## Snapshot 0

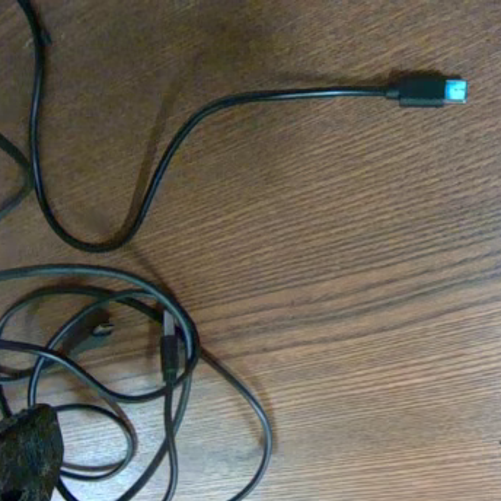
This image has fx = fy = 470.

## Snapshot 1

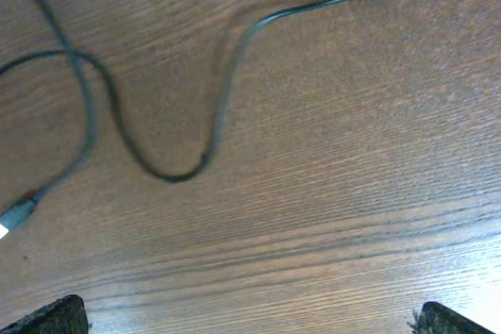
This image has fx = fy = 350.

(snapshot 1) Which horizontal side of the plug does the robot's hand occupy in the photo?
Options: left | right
right
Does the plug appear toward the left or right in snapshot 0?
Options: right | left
right
